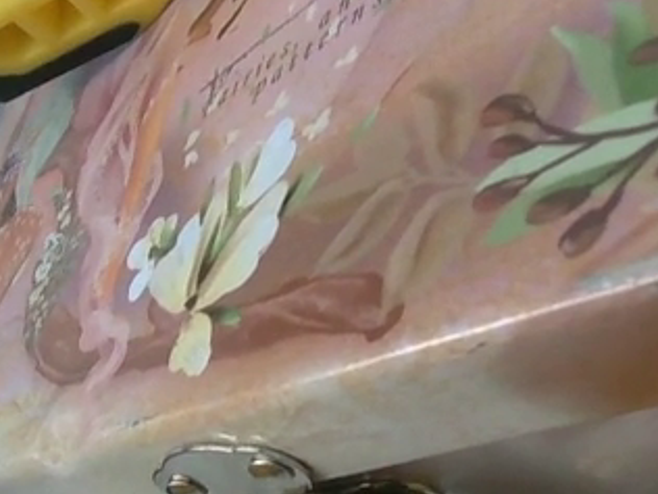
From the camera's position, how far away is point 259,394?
0.251ft

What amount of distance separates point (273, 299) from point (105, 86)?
0.296ft

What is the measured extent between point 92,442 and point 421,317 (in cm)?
5.1

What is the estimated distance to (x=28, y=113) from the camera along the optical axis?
192 millimetres

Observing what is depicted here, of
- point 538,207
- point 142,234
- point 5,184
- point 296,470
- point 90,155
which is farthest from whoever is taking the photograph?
point 5,184

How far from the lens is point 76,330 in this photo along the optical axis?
11.4 cm

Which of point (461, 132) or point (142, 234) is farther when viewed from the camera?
point (142, 234)

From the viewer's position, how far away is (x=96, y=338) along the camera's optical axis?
0.353 ft

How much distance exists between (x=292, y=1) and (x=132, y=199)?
3.7 centimetres

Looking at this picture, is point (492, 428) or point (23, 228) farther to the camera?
point (23, 228)

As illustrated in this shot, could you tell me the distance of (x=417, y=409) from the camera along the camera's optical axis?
0.070m

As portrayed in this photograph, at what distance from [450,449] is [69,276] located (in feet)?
0.239

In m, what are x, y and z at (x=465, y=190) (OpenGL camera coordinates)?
(0.011, 0.005, -0.067)

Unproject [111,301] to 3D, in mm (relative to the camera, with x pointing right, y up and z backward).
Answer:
(-30, -7, -110)

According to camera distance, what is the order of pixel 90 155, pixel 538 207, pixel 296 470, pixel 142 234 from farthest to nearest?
pixel 90 155 → pixel 142 234 → pixel 296 470 → pixel 538 207

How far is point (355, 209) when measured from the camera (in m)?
0.077

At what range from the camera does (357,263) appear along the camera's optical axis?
0.241 ft

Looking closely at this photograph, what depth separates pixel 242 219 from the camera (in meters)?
0.093

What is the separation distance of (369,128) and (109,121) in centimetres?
7.6

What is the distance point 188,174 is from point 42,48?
65mm

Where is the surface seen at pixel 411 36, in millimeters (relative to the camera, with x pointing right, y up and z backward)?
(8, 21, -84)

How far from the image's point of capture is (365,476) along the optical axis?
92 millimetres

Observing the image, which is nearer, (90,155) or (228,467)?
(228,467)
